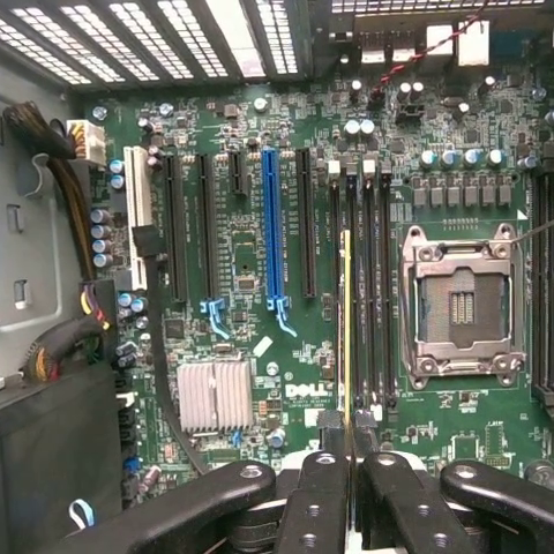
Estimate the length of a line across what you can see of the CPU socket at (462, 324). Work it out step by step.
Actual size: about 8.4 cm
Opposite edges: (460, 240), (464, 375)
Size in pixels = sqrt((464 - 460)^2 + (375 - 240)^2) = 135 px
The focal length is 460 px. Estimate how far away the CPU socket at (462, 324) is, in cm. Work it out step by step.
Depth = focal length * actual size / size in pixels = 460 * 8.4 / 135 = 28.6 cm
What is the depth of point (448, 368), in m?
0.28
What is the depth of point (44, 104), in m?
0.25
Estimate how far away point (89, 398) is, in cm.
24.2
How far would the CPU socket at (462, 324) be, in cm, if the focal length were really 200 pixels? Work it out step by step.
Depth = focal length * actual size / size in pixels = 200 * 8.4 / 135 = 12.4 cm
